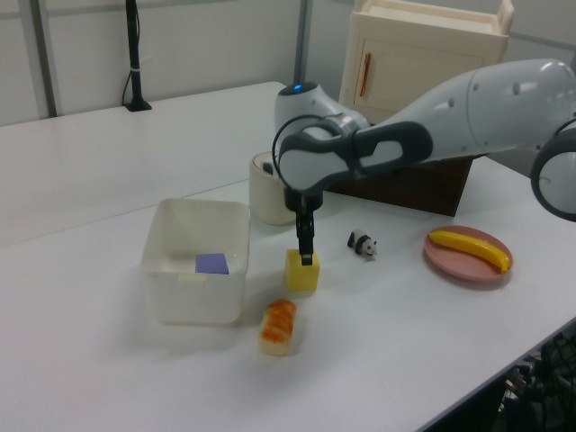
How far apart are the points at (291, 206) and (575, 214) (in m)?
0.53
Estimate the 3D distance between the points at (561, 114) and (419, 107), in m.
0.17
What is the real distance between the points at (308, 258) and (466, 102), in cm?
47.3
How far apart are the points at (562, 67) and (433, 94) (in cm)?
15.4
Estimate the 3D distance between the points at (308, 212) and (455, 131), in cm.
37.8
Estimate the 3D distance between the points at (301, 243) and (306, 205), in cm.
7.1
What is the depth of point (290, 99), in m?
0.90
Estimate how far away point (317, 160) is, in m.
0.81
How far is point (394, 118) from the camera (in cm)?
74.2
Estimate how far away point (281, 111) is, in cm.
91.6
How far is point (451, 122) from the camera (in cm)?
70.2
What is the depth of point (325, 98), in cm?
90.3
